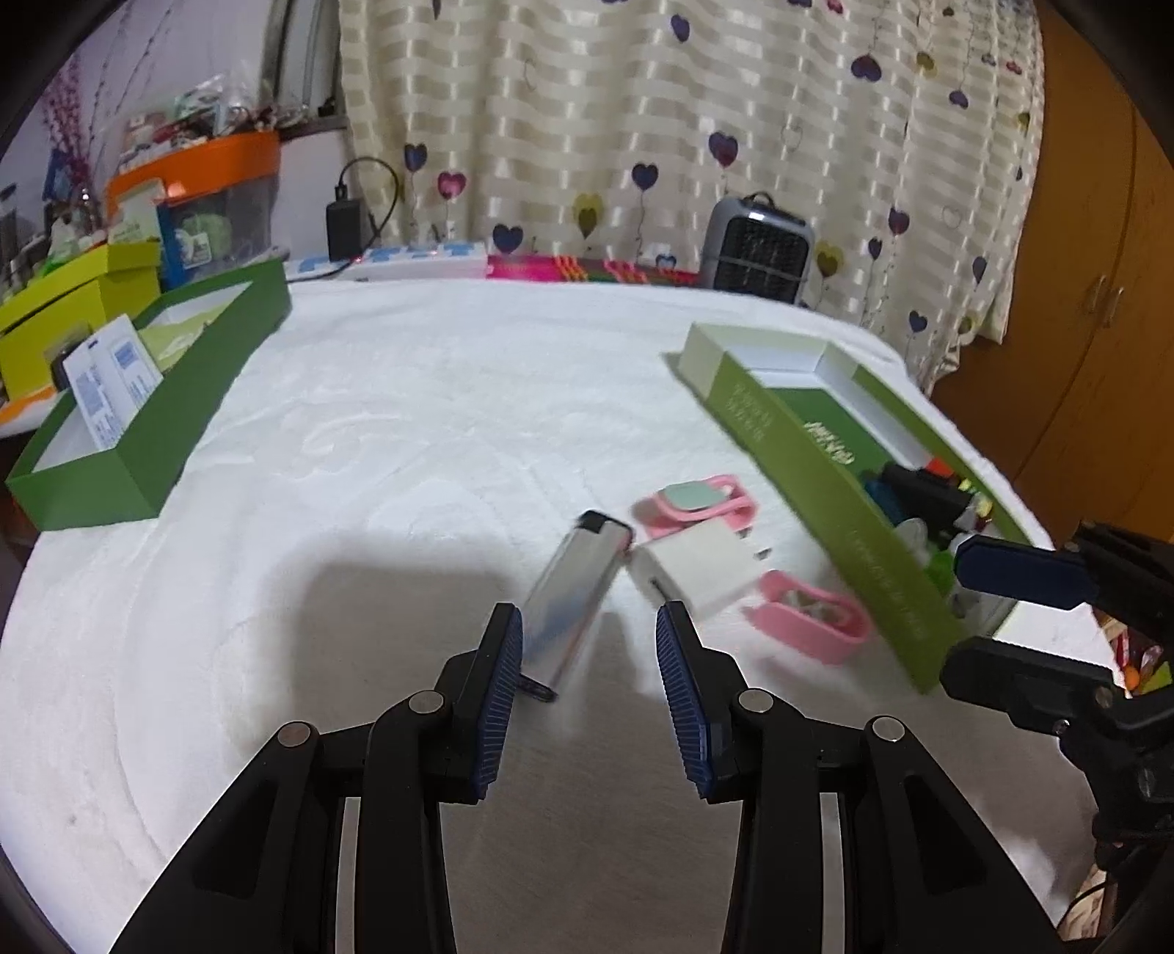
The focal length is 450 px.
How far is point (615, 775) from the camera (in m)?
0.115
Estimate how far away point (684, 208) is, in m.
0.591
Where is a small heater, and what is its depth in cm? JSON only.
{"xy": [756, 249], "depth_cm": 38.8}
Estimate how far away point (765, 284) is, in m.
0.410
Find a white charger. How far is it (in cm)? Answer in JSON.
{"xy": [703, 564], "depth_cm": 15.5}
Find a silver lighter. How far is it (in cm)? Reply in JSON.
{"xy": [564, 601], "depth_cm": 14.9}
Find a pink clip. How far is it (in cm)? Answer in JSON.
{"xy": [833, 641], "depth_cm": 14.4}
